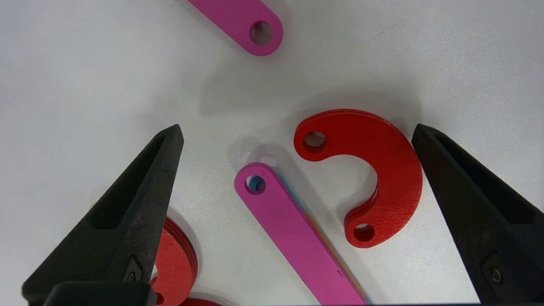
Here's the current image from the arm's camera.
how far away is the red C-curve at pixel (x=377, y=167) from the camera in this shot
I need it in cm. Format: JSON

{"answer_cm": 12.8}

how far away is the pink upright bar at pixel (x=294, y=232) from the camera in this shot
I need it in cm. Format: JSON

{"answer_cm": 13.9}

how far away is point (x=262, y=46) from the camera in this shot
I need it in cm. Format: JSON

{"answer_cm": 11.6}

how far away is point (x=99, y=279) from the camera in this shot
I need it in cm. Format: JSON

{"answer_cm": 6.3}

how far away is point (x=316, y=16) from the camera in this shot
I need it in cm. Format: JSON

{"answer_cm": 11.6}

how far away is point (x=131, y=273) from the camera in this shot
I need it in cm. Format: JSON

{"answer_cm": 7.6}

